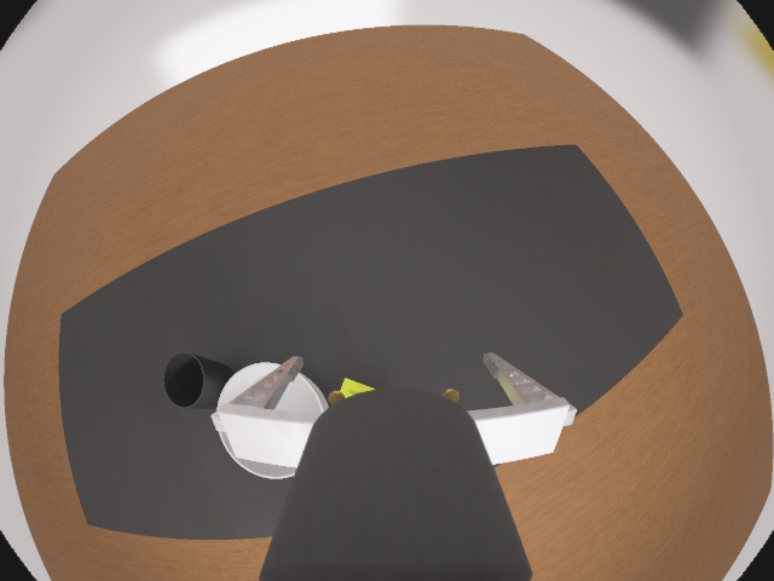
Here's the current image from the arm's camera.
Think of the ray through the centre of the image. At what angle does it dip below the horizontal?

68°

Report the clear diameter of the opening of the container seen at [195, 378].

2.7 inches

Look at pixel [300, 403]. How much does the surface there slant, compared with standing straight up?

90°

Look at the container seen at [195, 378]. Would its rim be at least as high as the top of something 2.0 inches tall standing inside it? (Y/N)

Y

